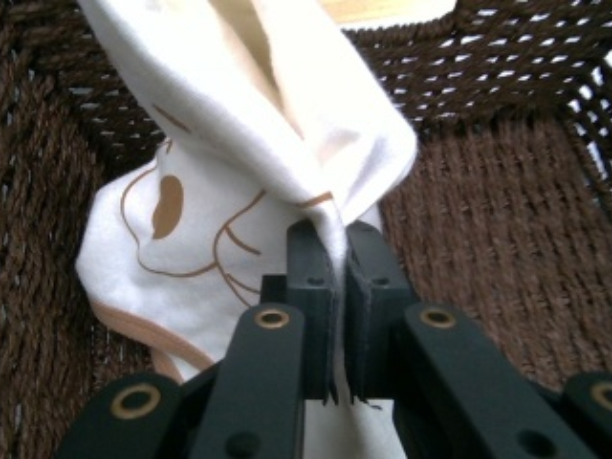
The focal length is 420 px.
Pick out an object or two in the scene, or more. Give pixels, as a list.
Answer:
- cloth [262, 123]

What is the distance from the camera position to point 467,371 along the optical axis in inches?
2.32

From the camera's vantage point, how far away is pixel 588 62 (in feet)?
0.687

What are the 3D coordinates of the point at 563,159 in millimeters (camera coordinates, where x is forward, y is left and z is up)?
(224, -135, 37)

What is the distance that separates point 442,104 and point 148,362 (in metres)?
0.192

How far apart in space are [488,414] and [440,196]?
0.175 metres

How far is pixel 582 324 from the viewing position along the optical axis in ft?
0.617

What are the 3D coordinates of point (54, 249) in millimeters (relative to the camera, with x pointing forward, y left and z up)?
(153, 96, -8)

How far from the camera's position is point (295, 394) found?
55mm

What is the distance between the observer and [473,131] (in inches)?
9.13

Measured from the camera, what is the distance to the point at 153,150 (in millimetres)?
210

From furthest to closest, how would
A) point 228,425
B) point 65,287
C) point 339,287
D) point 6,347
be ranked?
1. point 65,287
2. point 6,347
3. point 339,287
4. point 228,425

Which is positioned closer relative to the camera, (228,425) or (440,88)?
(228,425)

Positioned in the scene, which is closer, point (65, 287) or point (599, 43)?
point (65, 287)

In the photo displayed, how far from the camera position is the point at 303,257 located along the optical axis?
9.0cm

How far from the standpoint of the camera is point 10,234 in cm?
12.7

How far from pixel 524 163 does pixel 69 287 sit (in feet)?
0.742

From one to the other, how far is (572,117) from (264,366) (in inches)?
9.40
